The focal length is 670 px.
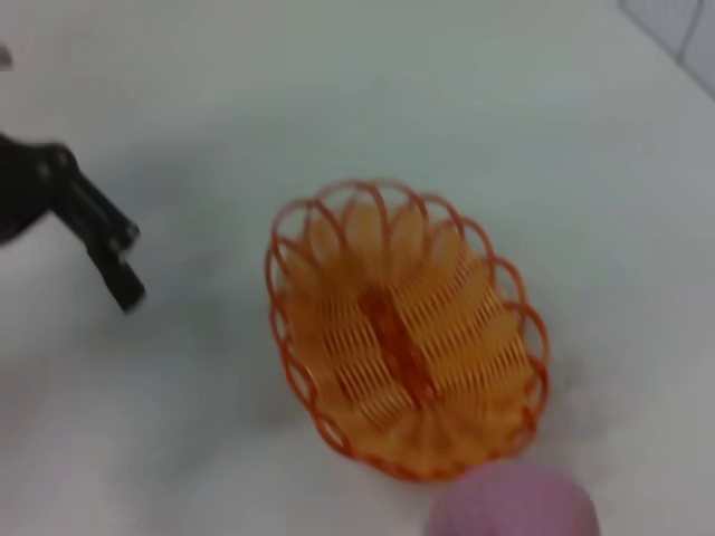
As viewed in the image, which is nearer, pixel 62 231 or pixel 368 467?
pixel 368 467

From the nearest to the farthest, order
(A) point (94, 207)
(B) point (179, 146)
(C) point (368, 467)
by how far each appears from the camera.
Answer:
1. (A) point (94, 207)
2. (C) point (368, 467)
3. (B) point (179, 146)

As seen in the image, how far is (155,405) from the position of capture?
361 millimetres

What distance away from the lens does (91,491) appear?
0.335m

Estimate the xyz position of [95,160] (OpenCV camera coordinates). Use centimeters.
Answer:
(-18.7, -7.6, 47.5)

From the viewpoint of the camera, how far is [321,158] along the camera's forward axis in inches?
18.26

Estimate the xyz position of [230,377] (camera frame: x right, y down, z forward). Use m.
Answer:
(-0.073, 0.059, 0.368)

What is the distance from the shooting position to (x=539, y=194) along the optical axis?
0.433 metres

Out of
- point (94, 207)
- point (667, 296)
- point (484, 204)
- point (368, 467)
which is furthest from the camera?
point (484, 204)

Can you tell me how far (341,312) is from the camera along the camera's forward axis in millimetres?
378

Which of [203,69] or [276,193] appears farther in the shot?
[203,69]

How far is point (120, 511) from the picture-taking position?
1.077 feet

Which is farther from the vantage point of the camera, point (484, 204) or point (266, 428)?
point (484, 204)

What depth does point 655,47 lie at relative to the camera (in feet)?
1.676

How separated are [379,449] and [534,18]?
387mm

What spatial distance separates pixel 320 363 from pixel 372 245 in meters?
0.086

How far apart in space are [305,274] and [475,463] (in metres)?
0.147

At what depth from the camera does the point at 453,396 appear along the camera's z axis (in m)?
0.346

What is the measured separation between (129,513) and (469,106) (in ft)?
1.114

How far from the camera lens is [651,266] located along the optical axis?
39.5 centimetres

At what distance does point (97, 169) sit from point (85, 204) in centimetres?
19.9

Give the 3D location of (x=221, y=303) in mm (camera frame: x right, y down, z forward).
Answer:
(-84, 20, 398)

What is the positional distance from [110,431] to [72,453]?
2.1cm
